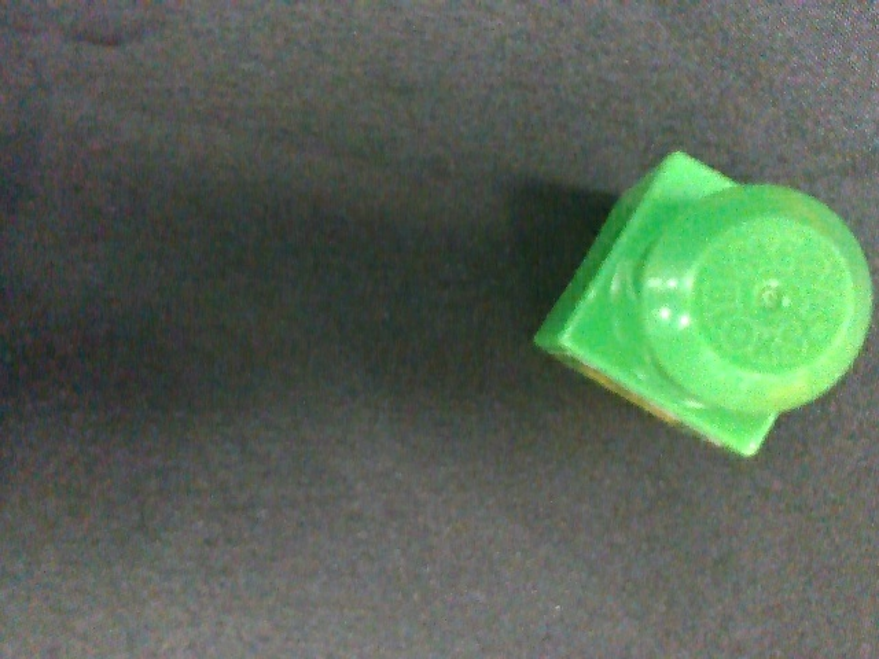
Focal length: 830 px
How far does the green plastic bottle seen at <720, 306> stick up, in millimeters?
It stands 57 millimeters high.
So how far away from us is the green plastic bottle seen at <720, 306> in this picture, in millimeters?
The green plastic bottle seen at <720, 306> sits about 94 millimeters away.
